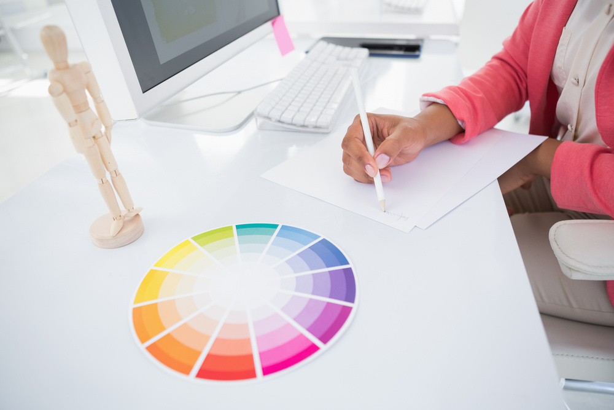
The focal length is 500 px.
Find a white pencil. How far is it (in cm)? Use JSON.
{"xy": [367, 133], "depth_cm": 60.3}
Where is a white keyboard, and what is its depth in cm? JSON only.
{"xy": [313, 90], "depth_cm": 83.3}
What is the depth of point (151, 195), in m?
0.64
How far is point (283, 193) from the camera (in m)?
0.62
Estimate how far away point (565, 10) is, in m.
0.71
